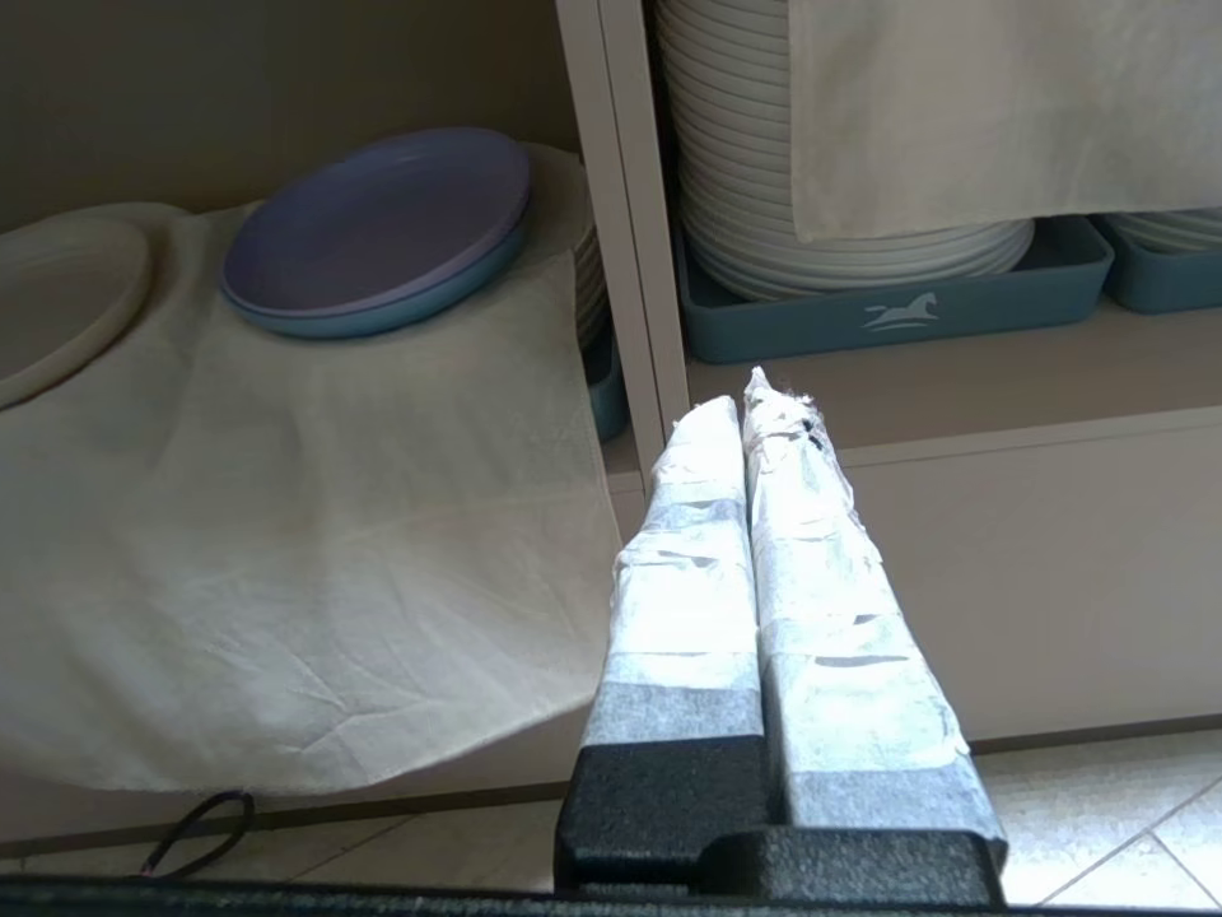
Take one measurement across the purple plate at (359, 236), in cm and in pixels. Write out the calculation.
Actual size: about 18.9 cm
Edges: (232, 300), (525, 154)
Apparent size = sqrt((525 - 232)^2 + (300 - 154)^2) = 327 px
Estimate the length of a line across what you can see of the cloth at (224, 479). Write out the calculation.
Actual size: about 37.8 cm
Edges: (205, 216), (248, 786)
Apparent size = sqrt((248 - 205)^2 + (786 - 216)^2) = 572 px
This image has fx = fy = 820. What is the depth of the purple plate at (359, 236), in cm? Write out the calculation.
Depth = focal length * actual size / apparent size = 820 * 18.9 / 327 = 47.4 cm
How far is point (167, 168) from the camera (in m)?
0.644
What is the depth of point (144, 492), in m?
0.443
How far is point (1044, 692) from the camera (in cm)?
61.7
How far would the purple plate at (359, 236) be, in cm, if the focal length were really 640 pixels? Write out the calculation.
Depth = focal length * actual size / apparent size = 640 * 18.9 / 327 = 37.0 cm
